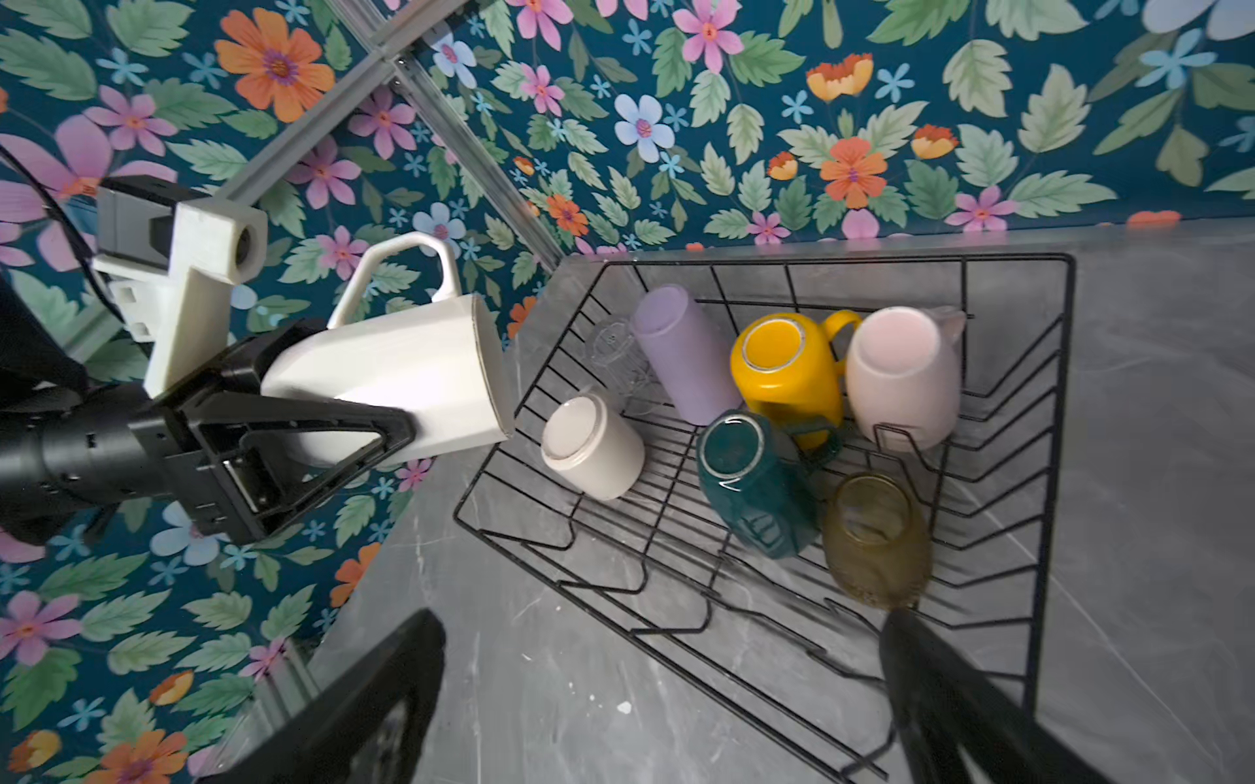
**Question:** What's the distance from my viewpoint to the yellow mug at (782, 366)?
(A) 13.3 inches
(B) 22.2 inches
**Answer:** A

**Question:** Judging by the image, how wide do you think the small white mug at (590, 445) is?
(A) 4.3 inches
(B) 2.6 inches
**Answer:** A

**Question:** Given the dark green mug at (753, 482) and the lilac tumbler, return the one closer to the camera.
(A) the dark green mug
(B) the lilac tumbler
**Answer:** A

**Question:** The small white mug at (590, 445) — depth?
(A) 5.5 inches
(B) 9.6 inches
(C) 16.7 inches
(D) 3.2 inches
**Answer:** C

